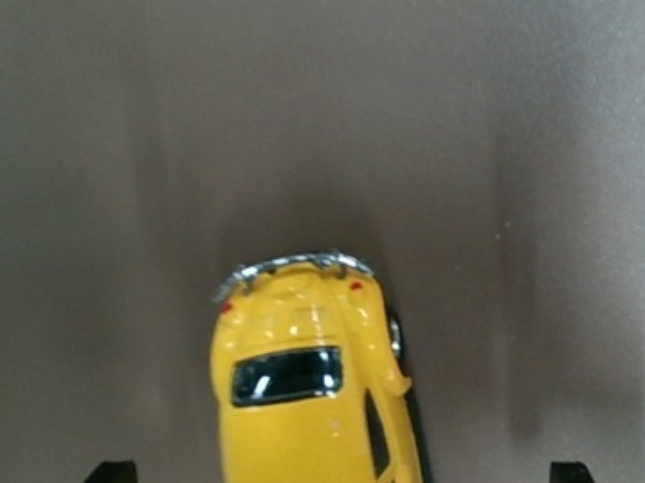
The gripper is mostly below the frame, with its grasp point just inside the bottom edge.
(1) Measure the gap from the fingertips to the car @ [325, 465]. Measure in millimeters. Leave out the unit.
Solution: 31
